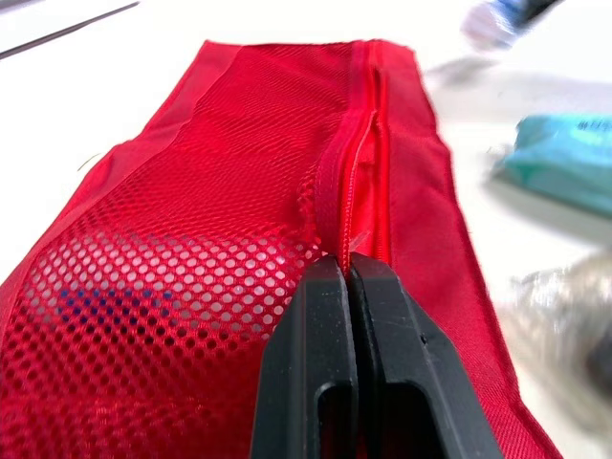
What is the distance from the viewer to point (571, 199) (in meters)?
0.181

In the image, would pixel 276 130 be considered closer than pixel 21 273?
No

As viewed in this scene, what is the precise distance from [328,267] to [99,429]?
6.7 cm

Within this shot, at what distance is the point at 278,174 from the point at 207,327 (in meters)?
0.065

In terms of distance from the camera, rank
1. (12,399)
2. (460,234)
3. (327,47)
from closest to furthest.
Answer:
(12,399) → (460,234) → (327,47)

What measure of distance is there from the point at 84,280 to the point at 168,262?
2.8cm

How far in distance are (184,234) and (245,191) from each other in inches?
1.09

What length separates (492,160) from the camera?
0.214 metres

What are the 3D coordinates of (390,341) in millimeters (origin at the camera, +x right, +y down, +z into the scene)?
(13, 18, 61)

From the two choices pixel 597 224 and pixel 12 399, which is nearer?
pixel 12 399

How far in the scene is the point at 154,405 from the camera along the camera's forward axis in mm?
91

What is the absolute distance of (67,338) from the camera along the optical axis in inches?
4.08

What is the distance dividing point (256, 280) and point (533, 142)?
0.166 metres

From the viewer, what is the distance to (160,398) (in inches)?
3.63

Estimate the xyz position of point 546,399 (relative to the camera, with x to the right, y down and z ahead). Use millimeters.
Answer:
(78, 54, 122)

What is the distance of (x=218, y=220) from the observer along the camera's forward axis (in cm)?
12.4

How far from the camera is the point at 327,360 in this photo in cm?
5.7

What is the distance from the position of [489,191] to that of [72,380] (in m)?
0.194

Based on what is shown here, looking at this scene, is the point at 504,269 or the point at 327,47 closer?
the point at 504,269

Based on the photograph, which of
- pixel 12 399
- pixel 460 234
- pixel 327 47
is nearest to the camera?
pixel 12 399

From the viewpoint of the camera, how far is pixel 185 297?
0.106 meters

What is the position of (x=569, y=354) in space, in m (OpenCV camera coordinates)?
(0.093, 0.043, 0.133)

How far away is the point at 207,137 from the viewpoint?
0.559 ft
